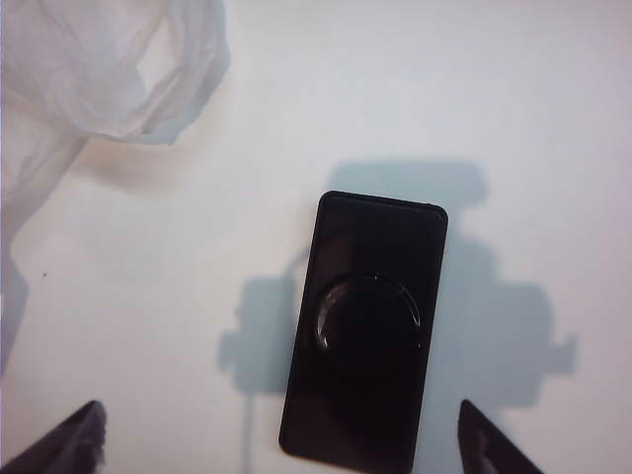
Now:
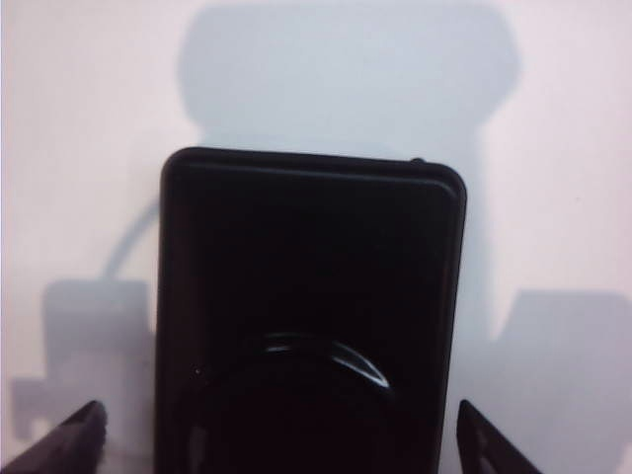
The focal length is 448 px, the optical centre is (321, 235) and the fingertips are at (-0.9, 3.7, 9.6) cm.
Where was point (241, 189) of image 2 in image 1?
[353, 208]
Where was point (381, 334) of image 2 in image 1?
[408, 271]
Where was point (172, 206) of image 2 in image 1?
[323, 214]
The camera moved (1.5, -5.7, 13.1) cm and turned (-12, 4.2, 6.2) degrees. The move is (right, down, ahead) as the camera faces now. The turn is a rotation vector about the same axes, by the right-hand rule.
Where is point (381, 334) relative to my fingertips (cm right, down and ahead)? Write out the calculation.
In image 1: (408, 271)
Lens distortion: small
With the camera's turn undone = (408, 271) rotated by (12, -4.2, -6.2) degrees = (373, 169)
Parallax in y = 169 - 334 = -165 px
Pixels from centre = 169 - 235 = -66 px
Depth = (focal length × move down - pixels from centre × move ahead) / parallax = (448 × (-5.7) - (-66) × 13.1) / (-165) = (-2553.6 - (-864.6)) / (-165) = -1689 / (-165) = 10.2 cm
Right of the camera = (x - centre x) × depth / focal length = (381 - 321) × 10.2 / 448 = 1.4 cm
Down from the camera = (y - centre y) × depth / focal length = (334 - 235) × 10.2 / 448 = 2.3 cm
Offset = (right, down, depth) - fingertips = (1.4, 2.3, 10.2) - (-0.9, 3.7, 9.6) = (2.3, -1.4, 0.6) cm
Is that point where the fingertips would close? maybe
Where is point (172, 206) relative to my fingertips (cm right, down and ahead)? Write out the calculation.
In image 1: (323, 214)
Lens distortion: small
With the camera's turn undone = (323, 214) rotated by (12, -4.2, -6.2) degrees = (282, 119)
Parallax in x = 282 - 172 = 110 px
Pixels from centre = 282 - 321 = -39 px
Depth = (focal length × move right - pixels from centre × move ahead) / parallax = (448 × 1.5 - (-39) × 13.1) / 110 = (672 - (-510.9)) / 110 = 1182.9 / 110 = 10.8 cm
Right of the camera = (x - centre x) × depth / focal length = (172 - 321) × 10.8 / 448 = -3.6 cm
Down from the camera = (y - centre y) × depth / focal length = (206 - 235) × 10.8 / 448 = -0.7 cm
Offset = (right, down, depth) - fingertips = (-3.6, -0.7, 10.8) - (-0.9, 3.7, 9.6) = (-2.7, -4.4, 1.2) cm
Is that point where the fingertips would close? no
